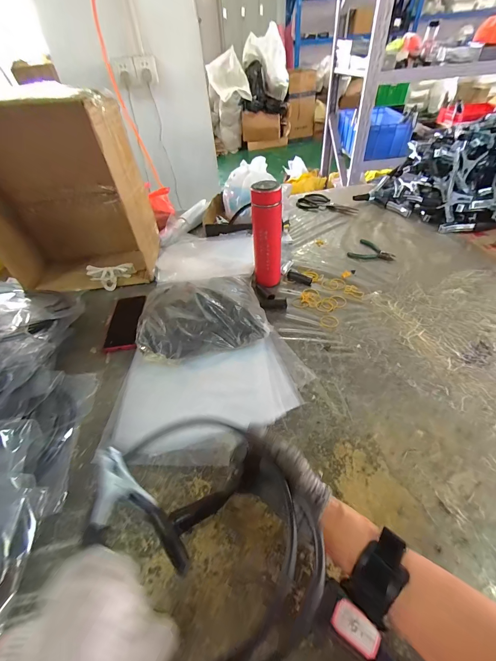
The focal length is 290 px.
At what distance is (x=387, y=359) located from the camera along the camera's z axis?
21.16 inches

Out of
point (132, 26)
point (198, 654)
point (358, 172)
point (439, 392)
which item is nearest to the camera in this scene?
point (198, 654)

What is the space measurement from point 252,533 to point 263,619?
0.078 m

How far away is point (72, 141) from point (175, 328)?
86.3 cm

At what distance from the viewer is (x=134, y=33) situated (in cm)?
108.3

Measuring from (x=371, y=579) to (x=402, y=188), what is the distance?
1094 millimetres

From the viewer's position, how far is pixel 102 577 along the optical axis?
0.208 m

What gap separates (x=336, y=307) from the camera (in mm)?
650

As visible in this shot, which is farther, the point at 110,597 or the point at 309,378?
the point at 309,378

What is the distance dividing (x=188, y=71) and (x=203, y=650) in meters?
1.778

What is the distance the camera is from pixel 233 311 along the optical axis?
56.5cm

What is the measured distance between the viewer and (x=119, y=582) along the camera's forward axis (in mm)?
209

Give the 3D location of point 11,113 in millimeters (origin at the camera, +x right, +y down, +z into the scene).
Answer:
(-589, -540, 715)

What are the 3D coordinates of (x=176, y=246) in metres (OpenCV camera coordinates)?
(-0.206, -0.244, 0.830)

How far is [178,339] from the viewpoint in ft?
1.788

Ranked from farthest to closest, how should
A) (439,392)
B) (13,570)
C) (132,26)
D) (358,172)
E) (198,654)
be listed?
(358,172)
(132,26)
(439,392)
(13,570)
(198,654)

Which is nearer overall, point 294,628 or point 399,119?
point 294,628

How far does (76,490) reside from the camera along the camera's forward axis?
1.357 ft

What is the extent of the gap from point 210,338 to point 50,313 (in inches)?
13.50

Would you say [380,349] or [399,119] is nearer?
[380,349]

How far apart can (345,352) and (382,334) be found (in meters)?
0.094

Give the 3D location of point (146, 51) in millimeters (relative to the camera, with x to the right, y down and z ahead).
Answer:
(-398, -1099, 1127)

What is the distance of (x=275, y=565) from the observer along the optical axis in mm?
343
